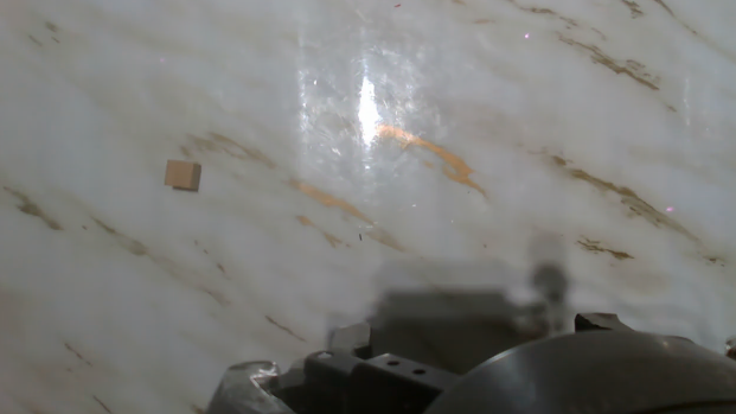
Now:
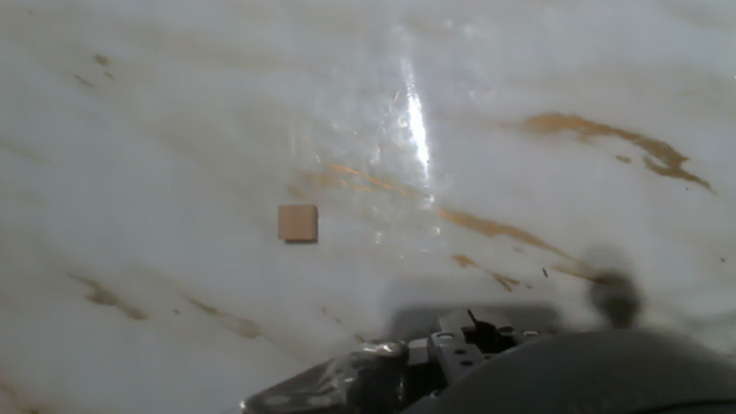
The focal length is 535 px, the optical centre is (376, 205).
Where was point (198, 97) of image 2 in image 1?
[122, 68]
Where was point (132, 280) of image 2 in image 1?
[53, 199]
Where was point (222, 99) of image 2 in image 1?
[140, 72]
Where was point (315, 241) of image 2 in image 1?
[196, 190]
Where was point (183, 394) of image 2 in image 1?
[81, 289]
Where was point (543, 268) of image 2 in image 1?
[360, 234]
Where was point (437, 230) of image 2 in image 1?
[289, 196]
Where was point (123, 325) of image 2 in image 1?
[42, 232]
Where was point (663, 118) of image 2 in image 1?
[461, 139]
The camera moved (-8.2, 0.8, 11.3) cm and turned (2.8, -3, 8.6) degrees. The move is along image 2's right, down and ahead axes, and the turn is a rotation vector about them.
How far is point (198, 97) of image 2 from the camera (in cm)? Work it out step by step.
In image 1: (122, 68)
Lens distortion: small
Corrected for the turn = (122, 68) rotated by (-2.8, 3, -8.6) degrees = (143, 134)
Parallax in x = 143 - 198 = -55 px
Pixels from centre = 143 - 376 = -233 px
Depth = (focal length × move right - pixels from centre × move ahead) / parallax = (535 × (-8.2) - (-233) × 11.3) / (-55) = (-4387 - (-2632.9)) / (-55) = -1754.1 / (-55) = 31.9 cm
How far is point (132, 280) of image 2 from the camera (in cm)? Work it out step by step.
In image 1: (53, 199)
Lens distortion: small
Corrected for the turn = (53, 199) rotated by (-2.8, 3, -8.6) degrees = (94, 270)
Parallax in x = 94 - 132 = -38 px
Pixels from centre = 94 - 376 = -282 px
Depth = (focal length × move right - pixels from centre × move ahead) / parallax = (535 × (-8.2) - (-282) × 11.3) / (-38) = (-4387 - (-3186.6)) / (-38) = -1200.4 / (-38) = 31.6 cm
